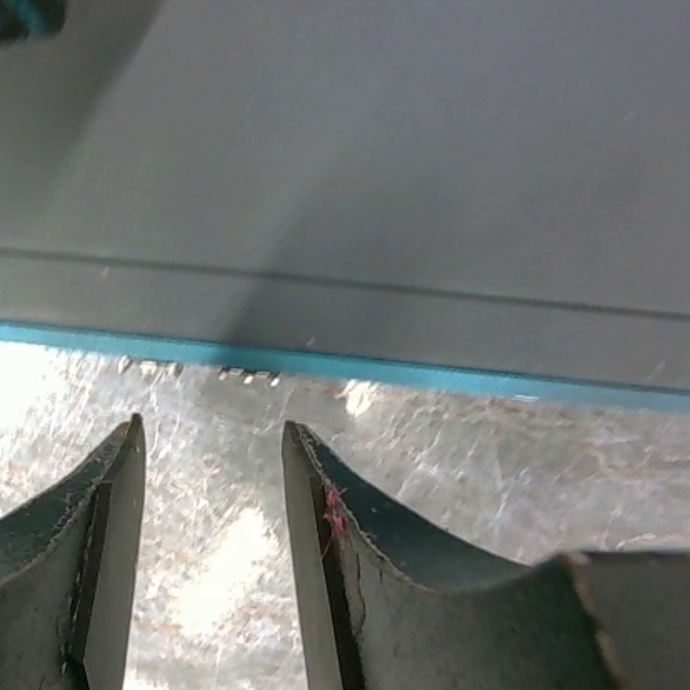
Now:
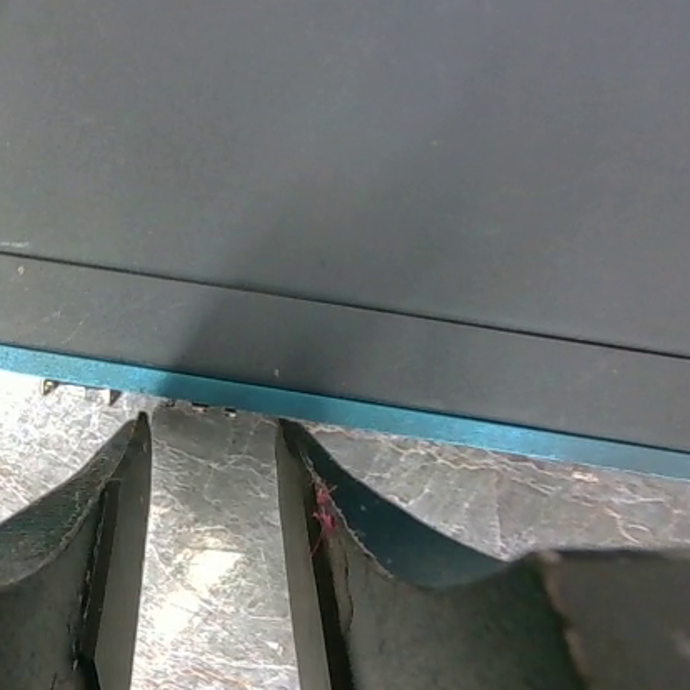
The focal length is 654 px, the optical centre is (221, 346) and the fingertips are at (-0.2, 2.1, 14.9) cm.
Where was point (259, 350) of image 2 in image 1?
[296, 325]
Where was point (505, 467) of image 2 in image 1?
[501, 418]
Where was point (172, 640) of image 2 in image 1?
[226, 583]
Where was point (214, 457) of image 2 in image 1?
[255, 422]
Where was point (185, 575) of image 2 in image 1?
[235, 526]
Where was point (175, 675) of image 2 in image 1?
[231, 613]
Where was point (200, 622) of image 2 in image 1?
[250, 565]
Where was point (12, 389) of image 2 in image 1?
[90, 370]
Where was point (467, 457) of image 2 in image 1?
[469, 411]
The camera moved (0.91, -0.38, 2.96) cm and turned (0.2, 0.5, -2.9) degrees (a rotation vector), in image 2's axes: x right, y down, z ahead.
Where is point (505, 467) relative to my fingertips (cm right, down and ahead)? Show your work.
Match in image 1: (501, 418)
Lens distortion: small
Without the rotation = (501, 418) rotated by (-0.2, -0.5, 2.9) degrees = (490, 434)
Parallax in y = 434 - 467 = -33 px
Pixels from centre = 434 - 346 = 88 px
Depth = (focal length * move down - pixels from centre * move ahead) / parallax = (654 * (-0.38) - 88 * 2.96) / (-33) = (-248.52 - 260.48) / (-33) = -509 / (-33) = 15.4 cm
Right of the camera = (x - centre x) * depth / focal length = (505 - 221) * 15.4 / 654 = 6.7 cm
Down from the camera = (y - centre y) * depth / focal length = (467 - 346) * 15.4 / 654 = 2.8 cm
Offset = (right, down, depth) - fingertips = (6.7, 2.8, 15.4) - (-0.2, 2.1, 14.9) = (6.9, 0.7, 0.5) cm
Between the fingers? no
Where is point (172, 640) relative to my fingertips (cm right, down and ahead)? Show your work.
Match in image 1: (226, 583)
Lens distortion: small
Without the rotation = (226, 583) rotated by (-0.2, -0.5, 2.9) degrees = (208, 585)
Parallax in y = 585 - 640 = -55 px
Pixels from centre = 585 - 346 = 239 px
Depth = (focal length * move down - pixels from centre * move ahead) / parallax = (654 * (-0.38) - 239 * 2.96) / (-55) = (-248.52 - 707.44) / (-55) = -955.96 / (-55) = 17.4 cm
Right of the camera = (x - centre x) * depth / focal length = (172 - 221) * 17.4 / 654 = -1.3 cm
Down from the camera = (y - centre y) * depth / focal length = (640 - 346) * 17.4 / 654 = 7.8 cm
Offset = (right, down, depth) - fingertips = (-1.3, 7.8, 17.4) - (-0.2, 2.1, 14.9) = (-1.1, 5.7, 2.5) cm
Between the fingers? no
